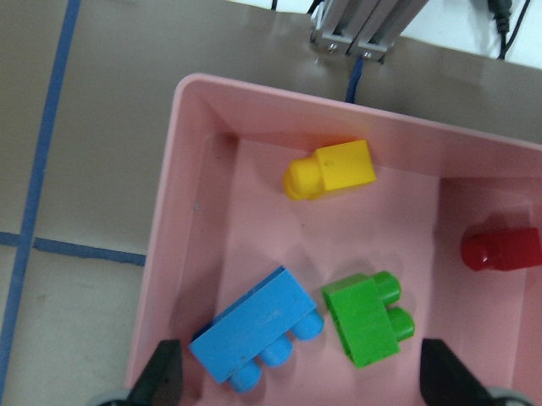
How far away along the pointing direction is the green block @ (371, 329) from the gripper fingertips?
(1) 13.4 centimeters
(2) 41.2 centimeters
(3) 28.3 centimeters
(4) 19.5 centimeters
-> 1
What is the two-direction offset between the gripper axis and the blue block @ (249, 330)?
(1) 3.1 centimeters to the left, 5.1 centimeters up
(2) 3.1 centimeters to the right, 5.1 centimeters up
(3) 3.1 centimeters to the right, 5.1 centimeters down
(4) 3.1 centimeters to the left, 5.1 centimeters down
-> 4
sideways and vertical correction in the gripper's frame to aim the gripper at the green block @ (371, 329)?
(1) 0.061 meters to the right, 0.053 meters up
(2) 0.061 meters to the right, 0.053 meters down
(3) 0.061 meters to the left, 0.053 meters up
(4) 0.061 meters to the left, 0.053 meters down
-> 2
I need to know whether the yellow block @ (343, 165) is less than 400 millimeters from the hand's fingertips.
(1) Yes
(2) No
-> 1
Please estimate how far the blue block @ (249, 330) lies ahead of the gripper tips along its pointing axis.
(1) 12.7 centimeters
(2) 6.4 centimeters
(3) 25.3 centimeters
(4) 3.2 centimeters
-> 1
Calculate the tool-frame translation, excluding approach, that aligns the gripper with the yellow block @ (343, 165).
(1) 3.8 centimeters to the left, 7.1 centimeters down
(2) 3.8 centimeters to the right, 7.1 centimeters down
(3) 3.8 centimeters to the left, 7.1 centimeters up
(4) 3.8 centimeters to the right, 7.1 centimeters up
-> 4
